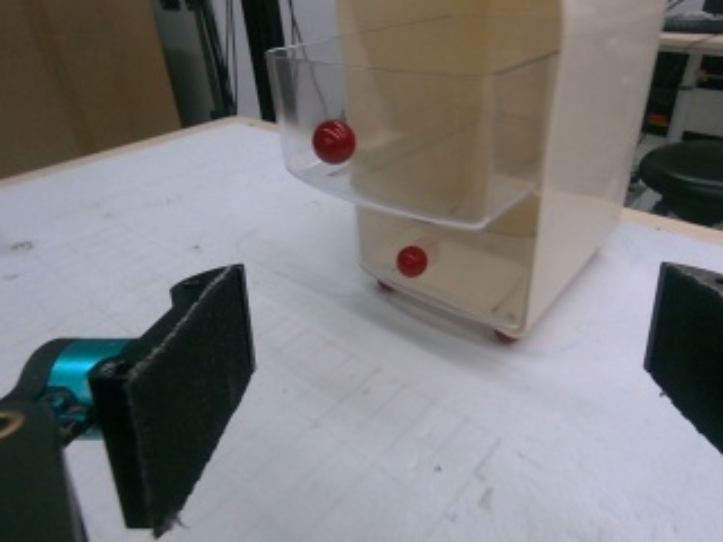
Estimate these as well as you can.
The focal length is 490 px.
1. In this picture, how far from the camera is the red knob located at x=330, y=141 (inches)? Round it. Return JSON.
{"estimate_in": 9}
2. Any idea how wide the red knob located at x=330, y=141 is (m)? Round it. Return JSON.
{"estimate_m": 0.02}
